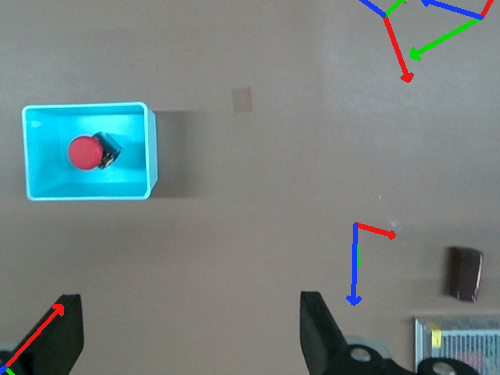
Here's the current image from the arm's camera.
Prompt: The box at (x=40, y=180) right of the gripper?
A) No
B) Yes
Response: A

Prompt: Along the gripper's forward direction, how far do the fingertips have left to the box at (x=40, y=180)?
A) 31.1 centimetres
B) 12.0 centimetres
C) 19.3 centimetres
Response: A

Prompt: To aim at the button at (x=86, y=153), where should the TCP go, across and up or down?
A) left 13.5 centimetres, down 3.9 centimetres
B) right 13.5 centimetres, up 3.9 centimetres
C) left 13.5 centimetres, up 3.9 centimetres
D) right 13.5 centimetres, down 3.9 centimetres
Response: C

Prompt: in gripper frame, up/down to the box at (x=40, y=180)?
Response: Up 0.3 centimetres.

